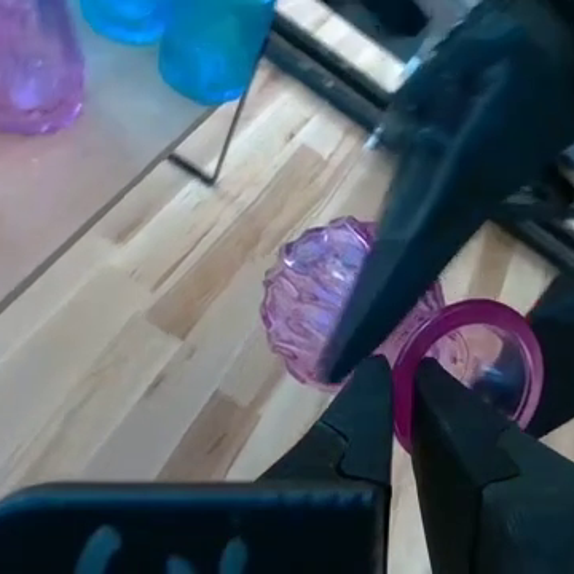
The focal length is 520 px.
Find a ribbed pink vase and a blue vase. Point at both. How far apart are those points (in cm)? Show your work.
Ribbed pink vase: at (15, 77), depth ≈ 26.9 cm
Blue vase: at (217, 31), depth ≈ 33.4 cm
Difference in the image plane ≈ 10.6 cm
Depth difference = 33.4 - 26.9 = 6.5 cm
Distance = √(difference in the image plane² + depth difference²) = √(10.6² + 6.5²) = 12.4 cm
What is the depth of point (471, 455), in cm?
6.7
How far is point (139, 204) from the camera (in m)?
0.472
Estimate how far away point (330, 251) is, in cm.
14.6
